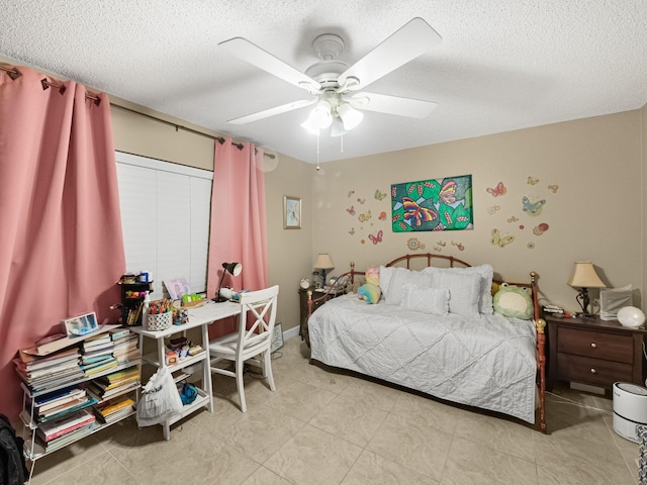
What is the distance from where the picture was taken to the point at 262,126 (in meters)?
2.95

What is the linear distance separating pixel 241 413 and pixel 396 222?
107 inches

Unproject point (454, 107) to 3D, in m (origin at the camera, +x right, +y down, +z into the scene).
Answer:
(1.13, -1.16, 2.52)

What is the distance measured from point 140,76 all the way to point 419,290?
9.70 feet

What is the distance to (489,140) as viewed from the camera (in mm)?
3217

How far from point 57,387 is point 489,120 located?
155 inches

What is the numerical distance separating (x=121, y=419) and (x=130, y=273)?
3.42ft

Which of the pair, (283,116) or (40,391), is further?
(283,116)

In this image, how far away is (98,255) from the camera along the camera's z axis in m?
2.15

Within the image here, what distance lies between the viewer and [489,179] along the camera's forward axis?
10.6 ft

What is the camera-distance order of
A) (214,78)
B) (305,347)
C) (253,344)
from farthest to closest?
(305,347)
(253,344)
(214,78)

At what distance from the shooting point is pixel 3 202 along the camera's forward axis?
1699 mm

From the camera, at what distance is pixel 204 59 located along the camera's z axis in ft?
5.96

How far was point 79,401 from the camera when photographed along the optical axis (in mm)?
1849

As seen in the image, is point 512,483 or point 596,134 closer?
point 512,483

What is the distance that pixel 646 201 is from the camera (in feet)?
8.39

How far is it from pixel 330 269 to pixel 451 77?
2.92m

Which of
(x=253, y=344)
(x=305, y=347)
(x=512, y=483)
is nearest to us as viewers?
(x=512, y=483)

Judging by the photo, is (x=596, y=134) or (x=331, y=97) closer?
(x=331, y=97)

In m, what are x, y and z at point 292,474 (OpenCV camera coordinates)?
(-0.19, 1.39, 1.76)

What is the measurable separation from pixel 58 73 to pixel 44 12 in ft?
2.28

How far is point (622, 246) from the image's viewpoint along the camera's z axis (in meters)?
2.67

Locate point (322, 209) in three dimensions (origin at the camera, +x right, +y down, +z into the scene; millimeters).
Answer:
(-8, -492, 4383)
